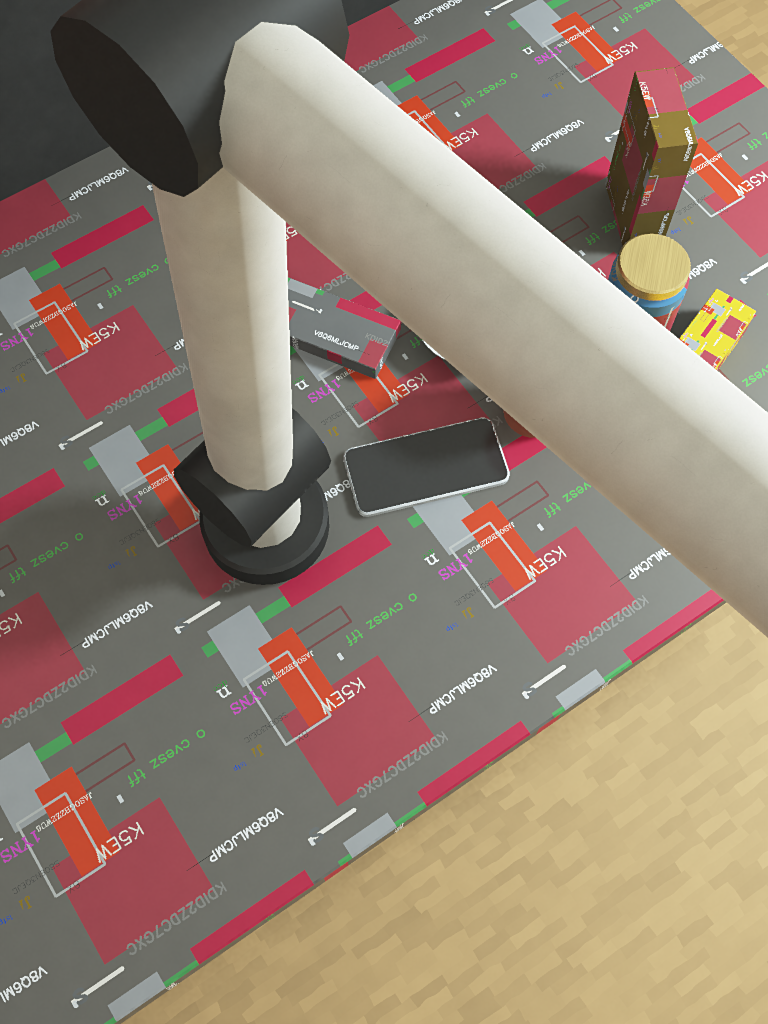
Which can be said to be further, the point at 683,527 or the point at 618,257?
the point at 618,257

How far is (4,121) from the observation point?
3.912 ft

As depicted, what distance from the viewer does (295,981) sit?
152.6 centimetres

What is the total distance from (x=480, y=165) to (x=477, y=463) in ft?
1.22

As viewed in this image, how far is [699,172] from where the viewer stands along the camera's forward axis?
4.230ft

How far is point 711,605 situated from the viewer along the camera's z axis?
108.7 cm

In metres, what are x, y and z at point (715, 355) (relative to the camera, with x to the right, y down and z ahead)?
(0.325, -0.153, 1.149)

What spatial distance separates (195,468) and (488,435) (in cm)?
32.3

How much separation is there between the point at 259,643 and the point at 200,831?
173 mm

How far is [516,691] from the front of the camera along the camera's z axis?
1055 mm

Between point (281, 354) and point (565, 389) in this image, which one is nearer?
point (565, 389)

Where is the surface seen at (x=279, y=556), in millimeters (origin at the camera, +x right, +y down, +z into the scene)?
(-95, 41, 1070)

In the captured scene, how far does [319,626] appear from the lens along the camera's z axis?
108.0cm

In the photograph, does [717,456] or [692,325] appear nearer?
[717,456]

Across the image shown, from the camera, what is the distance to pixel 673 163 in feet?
3.67

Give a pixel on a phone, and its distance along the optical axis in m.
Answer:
(425, 467), 1.136 m

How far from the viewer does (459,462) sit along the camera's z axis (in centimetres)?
113.8

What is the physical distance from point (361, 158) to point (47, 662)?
0.71m
